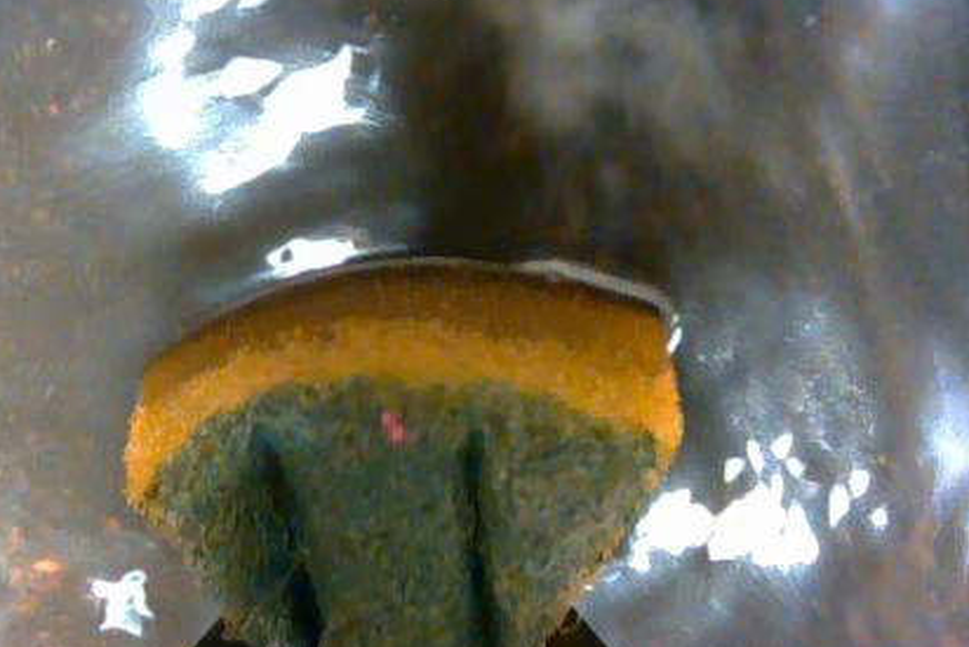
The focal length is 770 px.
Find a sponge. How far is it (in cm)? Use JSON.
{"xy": [403, 431], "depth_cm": 6.4}
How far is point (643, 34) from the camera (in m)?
0.074
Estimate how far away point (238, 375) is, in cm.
6.9
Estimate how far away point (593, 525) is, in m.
0.066
